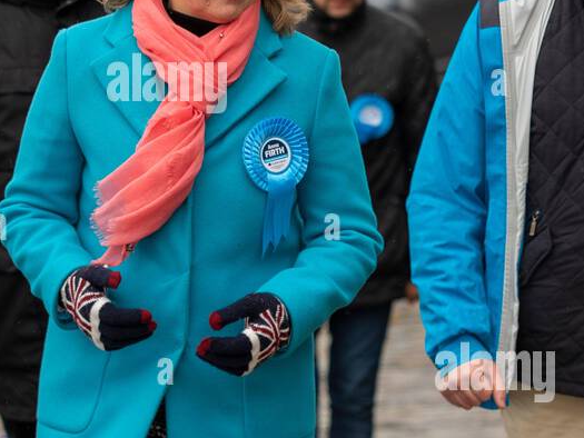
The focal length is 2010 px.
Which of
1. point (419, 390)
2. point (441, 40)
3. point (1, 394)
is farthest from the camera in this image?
point (441, 40)

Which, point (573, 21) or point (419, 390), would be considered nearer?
point (573, 21)

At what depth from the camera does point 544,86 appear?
14.4 ft

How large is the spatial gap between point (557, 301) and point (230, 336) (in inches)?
36.3

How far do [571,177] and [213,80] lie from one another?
0.88 m

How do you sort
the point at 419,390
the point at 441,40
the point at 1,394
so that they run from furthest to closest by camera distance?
the point at 441,40, the point at 419,390, the point at 1,394

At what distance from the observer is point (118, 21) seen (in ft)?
13.5

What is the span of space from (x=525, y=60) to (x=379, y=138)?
230 cm

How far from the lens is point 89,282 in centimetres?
377

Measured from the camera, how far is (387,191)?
21.9ft

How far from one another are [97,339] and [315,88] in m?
0.71

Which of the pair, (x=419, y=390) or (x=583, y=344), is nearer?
(x=583, y=344)

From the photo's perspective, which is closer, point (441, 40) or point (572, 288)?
point (572, 288)

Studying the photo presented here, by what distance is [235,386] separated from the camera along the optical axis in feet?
13.0

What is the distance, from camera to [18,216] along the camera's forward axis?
13.3 feet

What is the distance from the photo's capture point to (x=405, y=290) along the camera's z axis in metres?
6.66

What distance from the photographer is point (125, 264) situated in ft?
13.0

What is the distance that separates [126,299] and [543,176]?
3.29 ft

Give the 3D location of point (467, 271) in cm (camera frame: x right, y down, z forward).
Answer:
(38, 11, 438)

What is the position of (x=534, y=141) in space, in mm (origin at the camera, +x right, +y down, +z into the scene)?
(523, -168, 4382)

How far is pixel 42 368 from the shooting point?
418 cm

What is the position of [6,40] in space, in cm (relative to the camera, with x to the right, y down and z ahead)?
(-71, -45, 498)

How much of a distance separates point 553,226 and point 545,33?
0.42 meters
